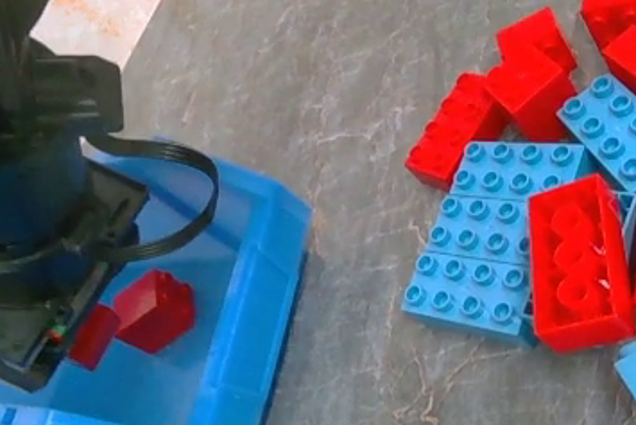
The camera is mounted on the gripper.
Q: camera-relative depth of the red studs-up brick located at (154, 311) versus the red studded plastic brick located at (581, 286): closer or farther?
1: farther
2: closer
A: 1
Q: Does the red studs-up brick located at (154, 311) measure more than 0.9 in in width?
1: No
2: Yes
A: 2
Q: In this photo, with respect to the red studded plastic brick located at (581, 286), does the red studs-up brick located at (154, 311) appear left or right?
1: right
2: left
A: 2
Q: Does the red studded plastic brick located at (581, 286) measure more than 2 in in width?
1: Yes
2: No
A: 2
